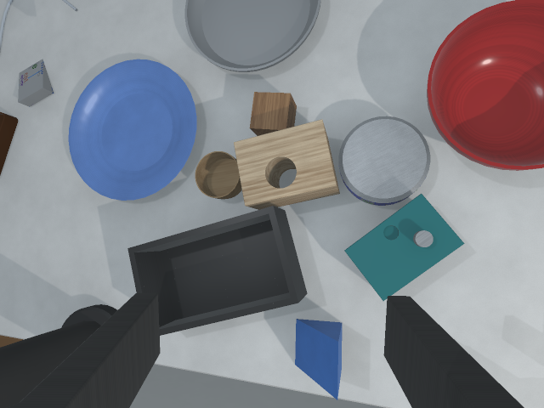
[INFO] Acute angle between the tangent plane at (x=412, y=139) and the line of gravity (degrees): 90°
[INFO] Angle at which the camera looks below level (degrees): 76°
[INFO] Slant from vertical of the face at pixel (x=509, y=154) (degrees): 43°
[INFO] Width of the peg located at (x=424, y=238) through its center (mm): 14mm
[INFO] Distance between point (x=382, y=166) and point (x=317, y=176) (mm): 67mm
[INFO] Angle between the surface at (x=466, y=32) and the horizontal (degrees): 76°
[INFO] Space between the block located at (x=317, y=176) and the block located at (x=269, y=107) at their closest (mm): 6mm
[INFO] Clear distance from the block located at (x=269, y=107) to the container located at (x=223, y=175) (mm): 34mm
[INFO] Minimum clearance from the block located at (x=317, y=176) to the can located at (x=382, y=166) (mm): 5mm
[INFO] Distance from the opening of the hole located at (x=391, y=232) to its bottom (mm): 4mm
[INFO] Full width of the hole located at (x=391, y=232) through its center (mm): 13mm
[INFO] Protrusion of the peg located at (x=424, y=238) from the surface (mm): 12mm
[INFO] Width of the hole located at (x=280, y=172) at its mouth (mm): 30mm
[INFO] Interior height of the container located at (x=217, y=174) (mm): 26mm
